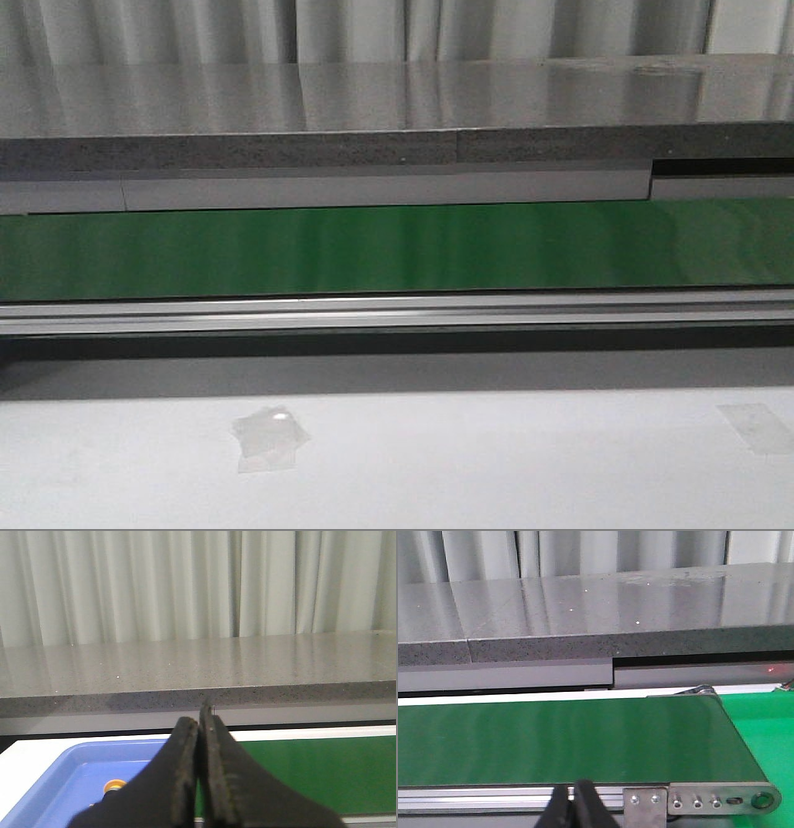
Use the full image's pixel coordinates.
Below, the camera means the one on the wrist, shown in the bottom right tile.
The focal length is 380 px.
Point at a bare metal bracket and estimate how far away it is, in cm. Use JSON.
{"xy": [645, 821], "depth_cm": 30.6}
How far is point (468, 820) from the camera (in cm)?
37.5
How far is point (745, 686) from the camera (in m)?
0.596
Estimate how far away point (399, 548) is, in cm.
115.5
